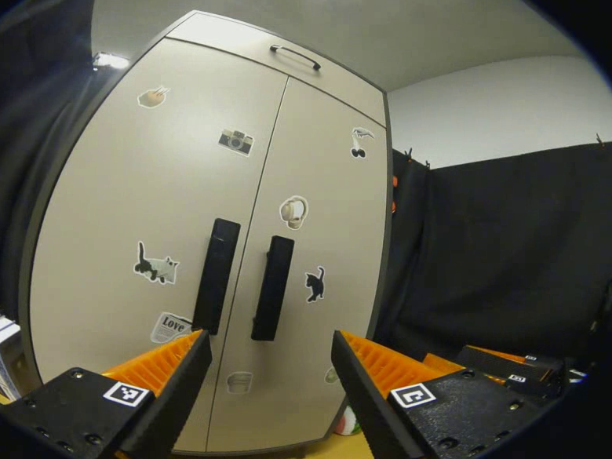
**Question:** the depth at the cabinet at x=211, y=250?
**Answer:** 244 mm

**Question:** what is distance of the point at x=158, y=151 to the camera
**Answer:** 250 mm

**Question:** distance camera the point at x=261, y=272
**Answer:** 308 mm

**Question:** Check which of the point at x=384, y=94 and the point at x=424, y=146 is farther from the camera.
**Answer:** the point at x=424, y=146

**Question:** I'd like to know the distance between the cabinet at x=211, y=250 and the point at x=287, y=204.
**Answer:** 138 mm

